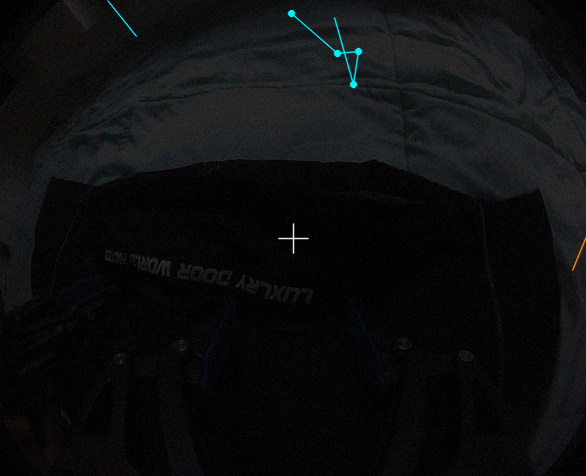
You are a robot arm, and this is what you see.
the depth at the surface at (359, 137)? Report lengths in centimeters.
17.5
